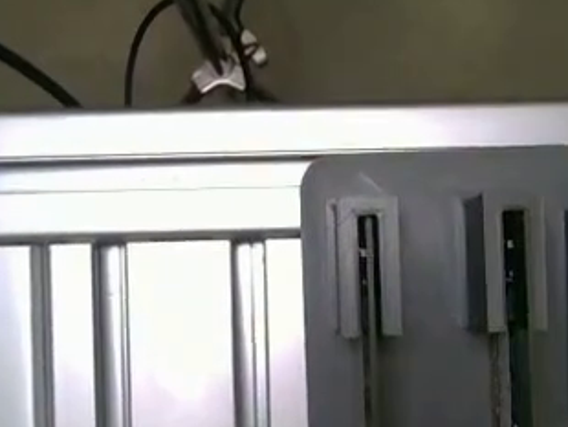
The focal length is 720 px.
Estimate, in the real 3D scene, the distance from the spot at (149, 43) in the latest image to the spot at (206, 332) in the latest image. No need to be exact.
37 inches
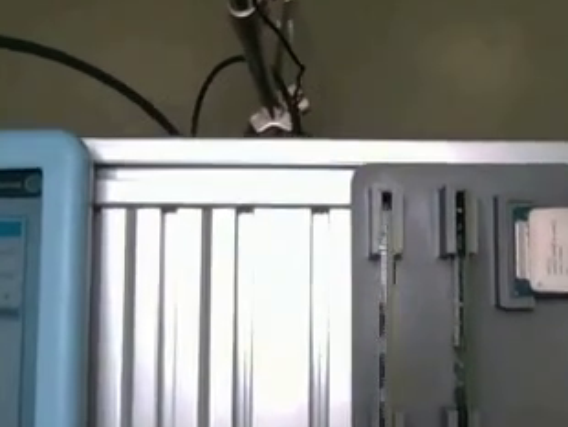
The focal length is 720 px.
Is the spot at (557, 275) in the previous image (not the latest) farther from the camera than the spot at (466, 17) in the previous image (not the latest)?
no
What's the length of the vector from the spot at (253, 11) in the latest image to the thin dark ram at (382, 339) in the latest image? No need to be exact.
13 inches
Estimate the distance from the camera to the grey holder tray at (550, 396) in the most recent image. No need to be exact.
14 inches
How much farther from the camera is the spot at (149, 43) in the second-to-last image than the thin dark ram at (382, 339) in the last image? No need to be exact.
29 inches
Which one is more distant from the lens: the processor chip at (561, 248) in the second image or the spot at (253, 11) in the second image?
the spot at (253, 11) in the second image
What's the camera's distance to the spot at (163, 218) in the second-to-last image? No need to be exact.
8 inches
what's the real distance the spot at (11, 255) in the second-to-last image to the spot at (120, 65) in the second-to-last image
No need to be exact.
37 inches
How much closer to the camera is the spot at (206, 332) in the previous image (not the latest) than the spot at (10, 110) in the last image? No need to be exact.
44 inches
